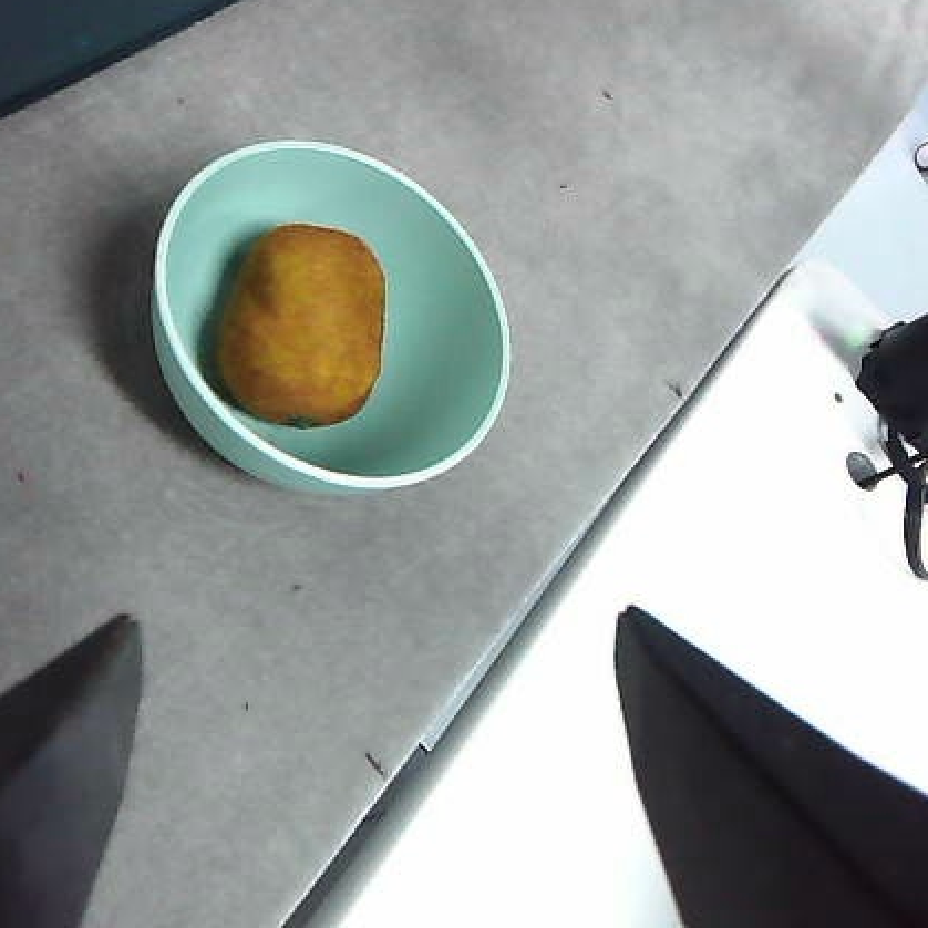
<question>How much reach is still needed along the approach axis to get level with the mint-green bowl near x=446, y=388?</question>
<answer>22 cm ahead.</answer>
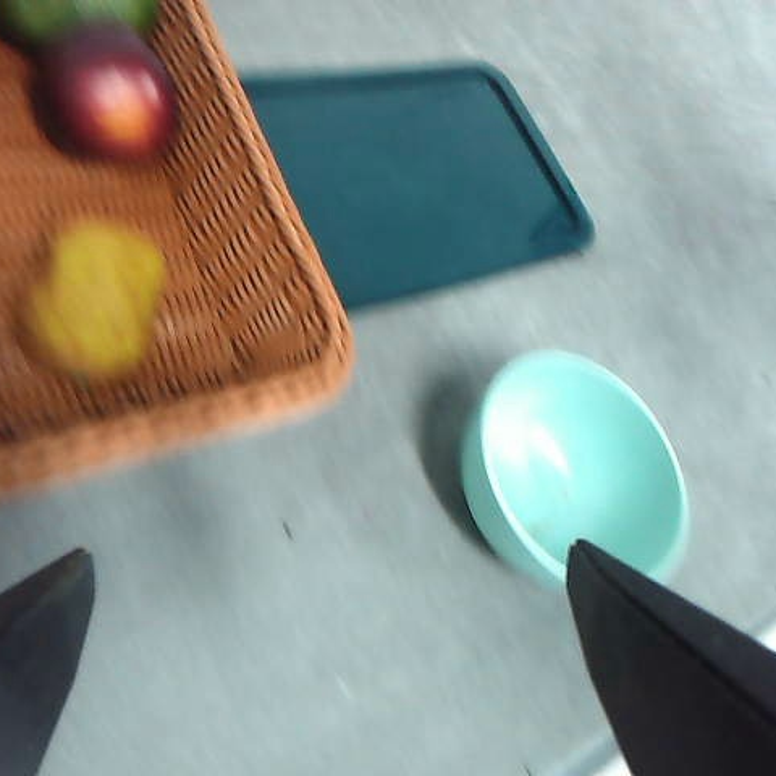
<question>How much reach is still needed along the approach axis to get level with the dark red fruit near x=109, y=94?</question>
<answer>26 cm ahead.</answer>
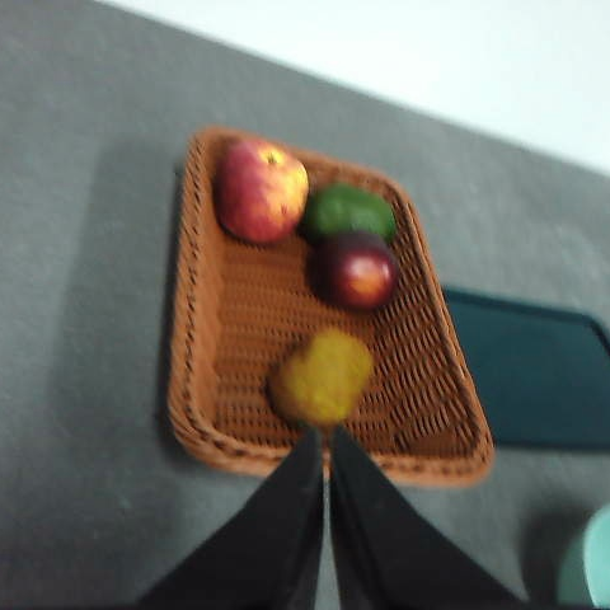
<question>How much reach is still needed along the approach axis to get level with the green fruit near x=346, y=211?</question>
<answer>35 cm ahead.</answer>
